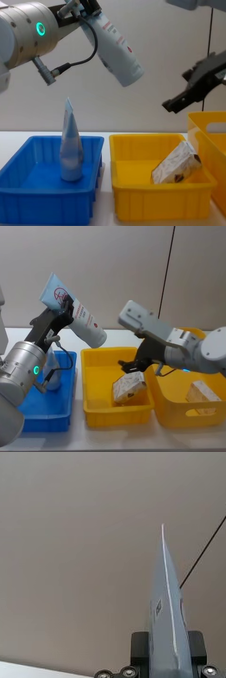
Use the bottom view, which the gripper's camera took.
Operator: Which has more distance from the camera: the point at column 33, row 662 or the point at column 102, row 506?
Robot: The point at column 33, row 662.
Operator: Give me the depth of the point at column 221, row 570.
Robot: 63.0 cm.
Operator: How far does the point at column 161, row 456 sit from the point at column 102, row 506?
Robot: 11.4 cm.
Operator: For the log: distance between the point at column 115, row 568 and the point at column 22, row 562?
Robot: 15.1 cm.
